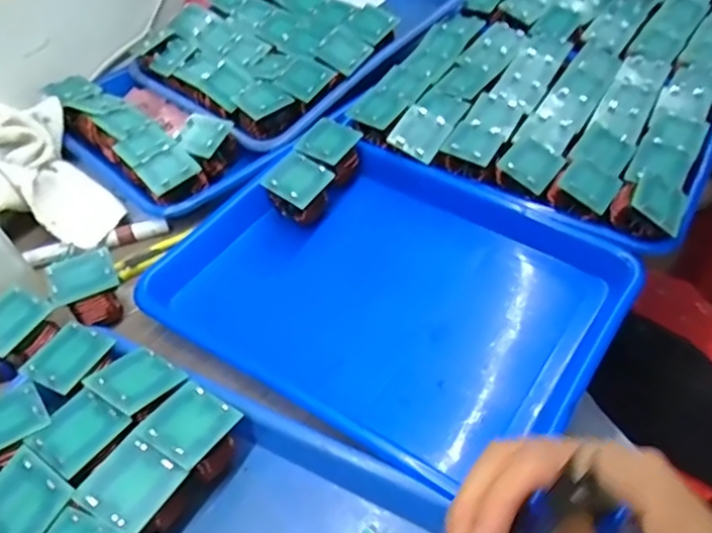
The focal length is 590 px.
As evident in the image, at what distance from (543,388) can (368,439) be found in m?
0.13

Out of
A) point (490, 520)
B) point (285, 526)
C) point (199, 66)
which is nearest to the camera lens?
point (490, 520)

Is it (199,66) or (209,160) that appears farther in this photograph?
(199,66)

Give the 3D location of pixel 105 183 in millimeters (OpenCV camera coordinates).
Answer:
(-231, -76, 565)

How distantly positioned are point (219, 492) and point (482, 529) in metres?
0.23

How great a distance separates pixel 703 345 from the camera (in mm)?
731

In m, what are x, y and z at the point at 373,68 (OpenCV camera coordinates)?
(0.020, -0.210, 0.635)

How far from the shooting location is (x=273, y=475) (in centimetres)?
37.1

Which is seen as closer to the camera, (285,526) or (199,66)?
(285,526)

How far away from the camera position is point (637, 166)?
49.5 centimetres

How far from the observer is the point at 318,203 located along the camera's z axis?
0.53m

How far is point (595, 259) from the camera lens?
464 mm

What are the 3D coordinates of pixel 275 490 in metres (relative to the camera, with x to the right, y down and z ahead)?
(-0.050, 0.141, 0.365)

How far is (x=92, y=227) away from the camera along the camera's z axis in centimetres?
53.0

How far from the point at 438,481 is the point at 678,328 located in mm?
575

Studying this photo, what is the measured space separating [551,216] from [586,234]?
0.03 meters

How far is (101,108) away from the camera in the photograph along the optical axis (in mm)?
598

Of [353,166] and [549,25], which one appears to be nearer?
[353,166]

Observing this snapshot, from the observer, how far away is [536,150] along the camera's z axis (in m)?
0.52

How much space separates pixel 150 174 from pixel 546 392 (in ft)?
1.25

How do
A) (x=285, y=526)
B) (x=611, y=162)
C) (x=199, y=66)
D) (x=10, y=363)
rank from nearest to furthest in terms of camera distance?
(x=285, y=526)
(x=10, y=363)
(x=611, y=162)
(x=199, y=66)

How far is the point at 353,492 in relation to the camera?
36.4 cm

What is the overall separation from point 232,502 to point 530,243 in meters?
0.31
